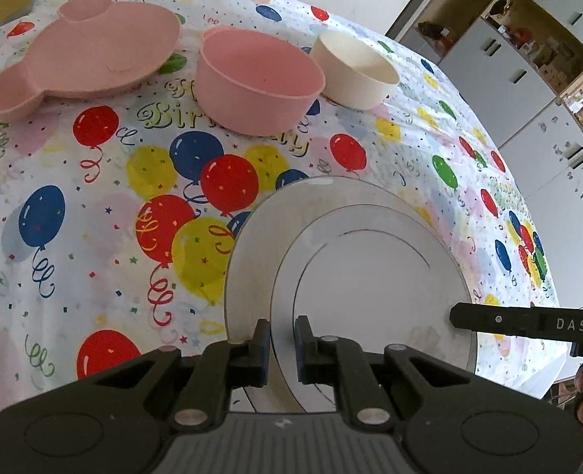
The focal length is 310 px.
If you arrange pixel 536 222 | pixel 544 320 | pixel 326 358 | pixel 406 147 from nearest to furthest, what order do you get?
1. pixel 326 358
2. pixel 544 320
3. pixel 406 147
4. pixel 536 222

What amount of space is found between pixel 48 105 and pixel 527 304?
611 mm

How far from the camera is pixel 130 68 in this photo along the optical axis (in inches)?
9.62

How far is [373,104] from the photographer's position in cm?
34.6

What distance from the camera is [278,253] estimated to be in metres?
0.171

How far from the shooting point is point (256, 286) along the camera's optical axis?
0.158m

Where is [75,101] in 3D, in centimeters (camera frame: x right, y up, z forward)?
(-18.7, 12.2, 20.5)

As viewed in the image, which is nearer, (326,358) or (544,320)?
(326,358)

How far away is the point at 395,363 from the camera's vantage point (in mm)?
84

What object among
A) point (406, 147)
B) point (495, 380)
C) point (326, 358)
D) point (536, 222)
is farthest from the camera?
point (536, 222)

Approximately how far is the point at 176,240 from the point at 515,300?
0.408 metres

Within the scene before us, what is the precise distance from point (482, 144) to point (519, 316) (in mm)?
514

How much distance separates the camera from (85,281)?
0.508ft

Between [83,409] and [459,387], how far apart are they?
0.293ft

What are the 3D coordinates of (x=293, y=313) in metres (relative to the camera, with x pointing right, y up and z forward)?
(0.001, -0.040, 0.162)

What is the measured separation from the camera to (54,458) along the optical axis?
0.033m

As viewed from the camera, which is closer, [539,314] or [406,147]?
[539,314]

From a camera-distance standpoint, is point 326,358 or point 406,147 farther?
point 406,147

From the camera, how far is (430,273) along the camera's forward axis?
20.9 cm

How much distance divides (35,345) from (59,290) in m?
0.036

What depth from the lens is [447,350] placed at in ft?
0.611

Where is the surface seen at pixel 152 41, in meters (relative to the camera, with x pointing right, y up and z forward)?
(-0.147, 0.214, 0.263)

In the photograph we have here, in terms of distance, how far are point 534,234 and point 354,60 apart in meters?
0.453
